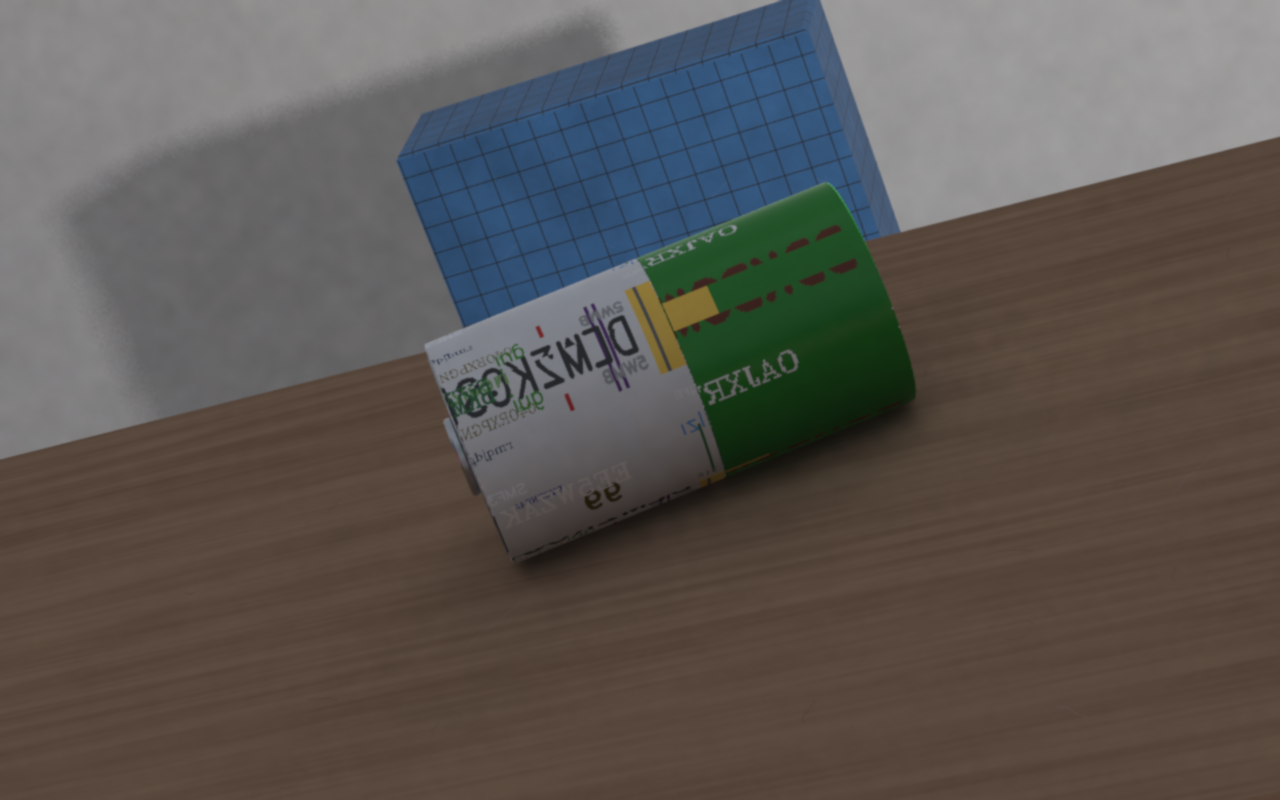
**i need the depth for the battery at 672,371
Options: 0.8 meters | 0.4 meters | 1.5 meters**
0.4 meters

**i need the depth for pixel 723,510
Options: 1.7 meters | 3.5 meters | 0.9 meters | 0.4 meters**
0.4 meters

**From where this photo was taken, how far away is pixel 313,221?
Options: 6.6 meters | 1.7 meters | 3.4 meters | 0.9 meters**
3.4 meters

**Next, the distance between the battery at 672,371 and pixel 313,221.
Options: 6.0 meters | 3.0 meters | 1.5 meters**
3.0 meters

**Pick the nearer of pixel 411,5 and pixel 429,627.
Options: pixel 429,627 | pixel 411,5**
pixel 429,627

